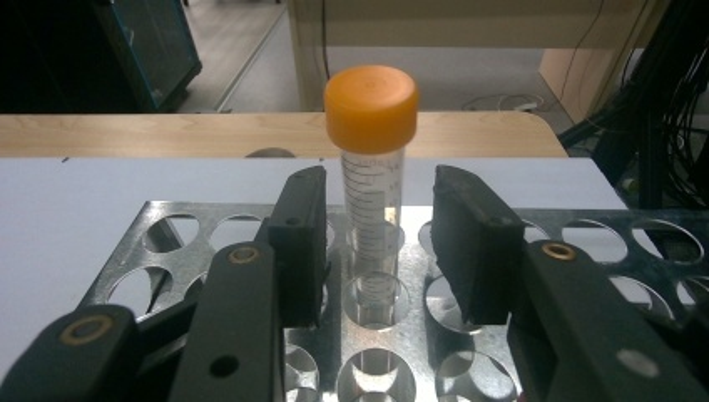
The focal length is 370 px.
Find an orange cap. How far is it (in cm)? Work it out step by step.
Position in the image: (370, 91)
Edge pixels: (325, 109), (417, 109)
Span in pixels = 417 - 325 = 92 px
Real span ≈ 2.0 cm
Depth = focal length * real span / span in pixels = 370 * 2.0 / 92 = 8.0 cm
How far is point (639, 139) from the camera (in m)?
1.048
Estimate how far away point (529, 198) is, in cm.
23.6
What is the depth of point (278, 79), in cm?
193.3
